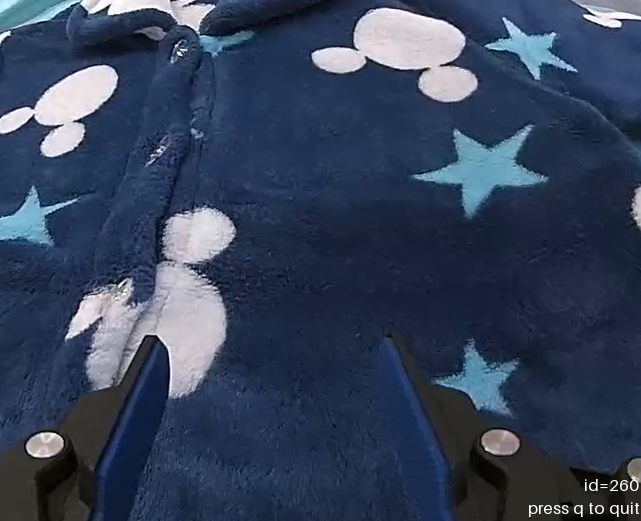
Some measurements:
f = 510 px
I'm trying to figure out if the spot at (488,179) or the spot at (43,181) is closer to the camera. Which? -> spot at (488,179)
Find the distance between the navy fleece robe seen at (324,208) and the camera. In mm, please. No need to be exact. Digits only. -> 197
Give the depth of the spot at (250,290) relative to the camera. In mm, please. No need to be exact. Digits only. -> 176
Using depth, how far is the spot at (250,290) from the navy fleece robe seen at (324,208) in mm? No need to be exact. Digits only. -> 45
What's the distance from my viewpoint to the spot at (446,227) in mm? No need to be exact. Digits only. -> 186
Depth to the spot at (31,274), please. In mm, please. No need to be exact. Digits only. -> 189
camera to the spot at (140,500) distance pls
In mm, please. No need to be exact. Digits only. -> 132
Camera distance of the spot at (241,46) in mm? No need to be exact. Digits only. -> 274
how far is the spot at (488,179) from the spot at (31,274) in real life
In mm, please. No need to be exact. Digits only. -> 194
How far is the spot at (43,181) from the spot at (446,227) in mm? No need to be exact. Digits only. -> 194
